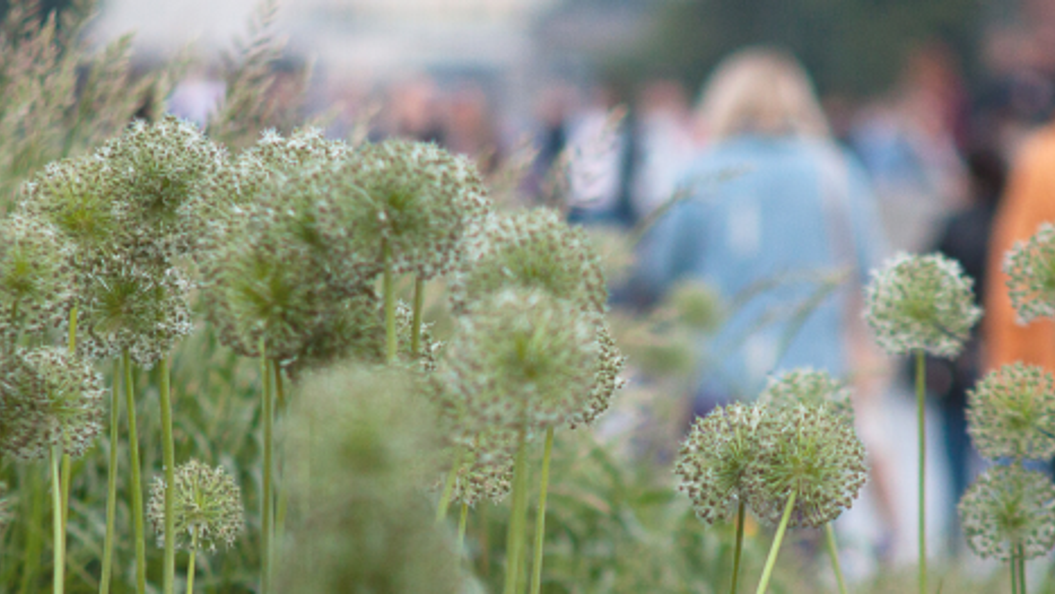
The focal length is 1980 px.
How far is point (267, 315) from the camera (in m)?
1.046
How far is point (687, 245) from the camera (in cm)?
415.4
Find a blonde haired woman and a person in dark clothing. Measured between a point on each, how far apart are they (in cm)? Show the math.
Blonde haired woman: pixel (773, 238), depth: about 412.1 cm
Person in dark clothing: pixel (965, 369), depth: about 447.0 cm
Gap across the image: about 53.6 cm
Depth gap = 447.0 - 412.1 = 34.9 cm
Distance = sqrt(gap across the image^2 + depth gap^2) = sqrt(53.6^2 + 34.9^2) = 64.0 cm
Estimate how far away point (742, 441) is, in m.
1.137
